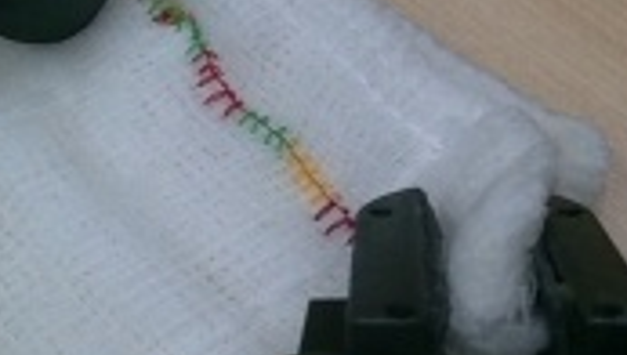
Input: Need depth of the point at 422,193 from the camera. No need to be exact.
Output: The point at 422,193 sits about 4 inches away.
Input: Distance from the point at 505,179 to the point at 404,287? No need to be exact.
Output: roughly 1 inch
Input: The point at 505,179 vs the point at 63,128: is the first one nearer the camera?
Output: Yes.
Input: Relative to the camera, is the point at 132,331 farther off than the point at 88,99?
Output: No.
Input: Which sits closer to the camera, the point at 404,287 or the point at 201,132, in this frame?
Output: the point at 404,287
